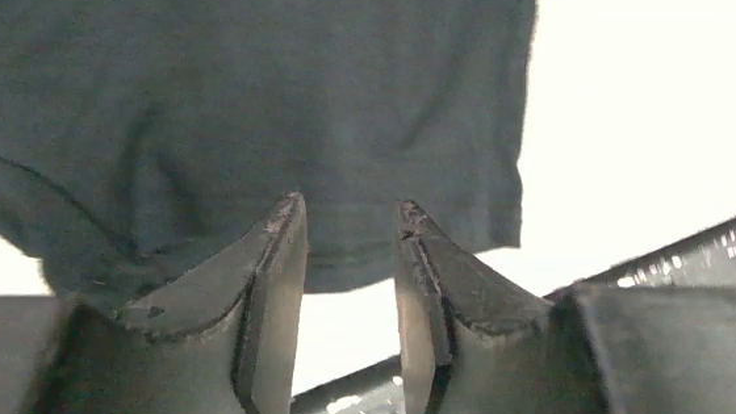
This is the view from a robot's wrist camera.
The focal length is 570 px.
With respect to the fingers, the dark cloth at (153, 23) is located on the left.
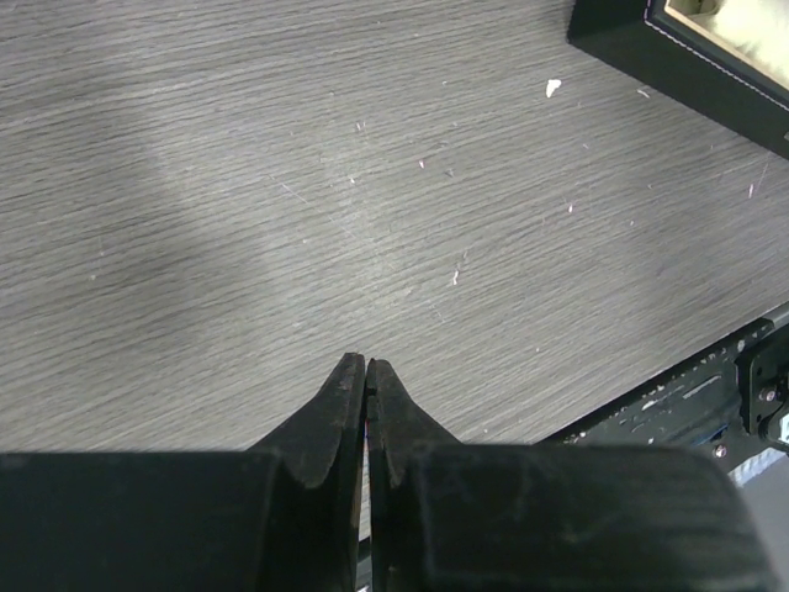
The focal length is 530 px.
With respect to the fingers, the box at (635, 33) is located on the right.
